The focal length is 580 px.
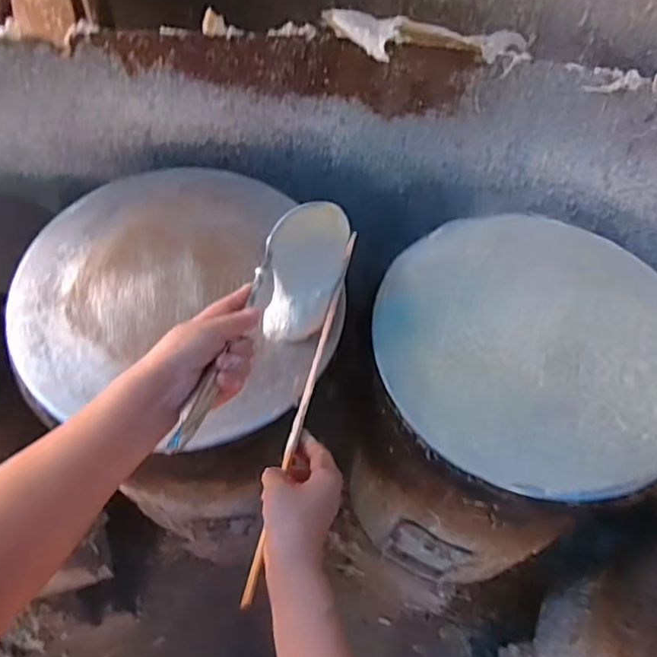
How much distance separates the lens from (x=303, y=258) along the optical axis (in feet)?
2.123

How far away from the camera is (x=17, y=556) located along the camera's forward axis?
338 millimetres

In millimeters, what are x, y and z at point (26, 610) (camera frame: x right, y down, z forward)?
(-538, 503, 969)

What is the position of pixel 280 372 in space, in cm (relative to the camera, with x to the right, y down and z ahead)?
(-5.2, 4.9, 62.5)

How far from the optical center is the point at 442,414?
2.038 feet

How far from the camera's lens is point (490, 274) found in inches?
28.12

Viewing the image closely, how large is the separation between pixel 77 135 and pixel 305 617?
706mm

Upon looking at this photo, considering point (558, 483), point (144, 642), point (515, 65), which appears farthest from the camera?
point (144, 642)

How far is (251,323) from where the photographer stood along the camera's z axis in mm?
513

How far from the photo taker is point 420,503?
765mm

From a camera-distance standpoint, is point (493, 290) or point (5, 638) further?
point (5, 638)

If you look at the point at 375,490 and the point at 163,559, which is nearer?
the point at 375,490

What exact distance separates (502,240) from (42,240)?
1.856 ft

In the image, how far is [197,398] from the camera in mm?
452

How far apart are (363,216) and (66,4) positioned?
0.521 meters

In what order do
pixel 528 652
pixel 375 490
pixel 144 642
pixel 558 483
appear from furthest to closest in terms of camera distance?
pixel 144 642 > pixel 528 652 > pixel 375 490 > pixel 558 483

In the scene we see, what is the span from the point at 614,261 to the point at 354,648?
3.322 feet

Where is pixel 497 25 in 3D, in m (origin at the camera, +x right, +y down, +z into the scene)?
(0.265, -0.473, 0.972)

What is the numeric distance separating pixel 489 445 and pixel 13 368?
517 millimetres

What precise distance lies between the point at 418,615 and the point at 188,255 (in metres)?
1.038

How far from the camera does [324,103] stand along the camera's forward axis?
80.1cm

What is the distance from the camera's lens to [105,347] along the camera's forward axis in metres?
0.625

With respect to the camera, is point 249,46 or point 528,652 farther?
point 528,652
